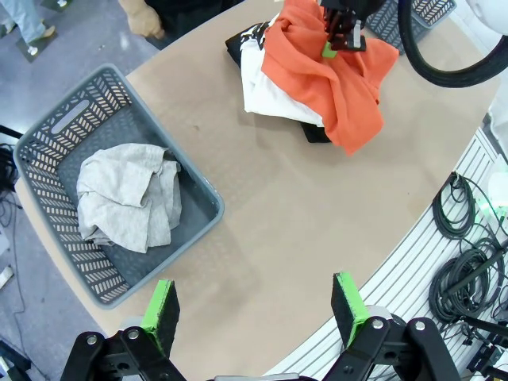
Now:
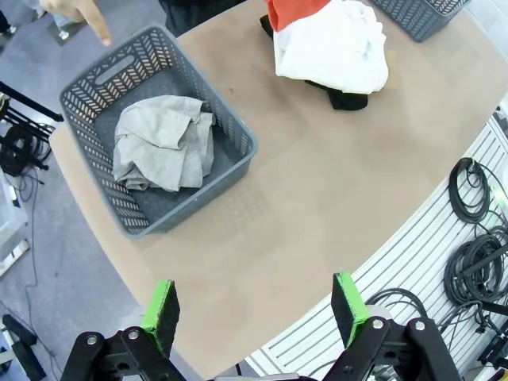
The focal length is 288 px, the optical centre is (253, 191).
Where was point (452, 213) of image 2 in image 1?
[437, 230]
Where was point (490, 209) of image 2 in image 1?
[475, 222]
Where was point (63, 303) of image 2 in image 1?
[52, 328]
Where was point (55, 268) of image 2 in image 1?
[41, 294]
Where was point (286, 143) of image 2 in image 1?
[258, 184]
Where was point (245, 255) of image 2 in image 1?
[223, 305]
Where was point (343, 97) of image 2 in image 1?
[318, 130]
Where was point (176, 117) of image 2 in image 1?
[137, 171]
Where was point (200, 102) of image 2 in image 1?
[162, 150]
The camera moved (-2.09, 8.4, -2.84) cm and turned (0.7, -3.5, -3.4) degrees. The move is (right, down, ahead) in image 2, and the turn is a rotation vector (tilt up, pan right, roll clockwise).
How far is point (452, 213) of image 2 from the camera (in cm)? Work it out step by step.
In image 1: (437, 230)
Lens distortion: too large to triangulate
Estimated depth ≈ 64.7 cm
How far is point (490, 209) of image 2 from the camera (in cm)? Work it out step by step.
In image 1: (475, 222)
Lens distortion: too large to triangulate
Estimated depth ≈ 64.9 cm
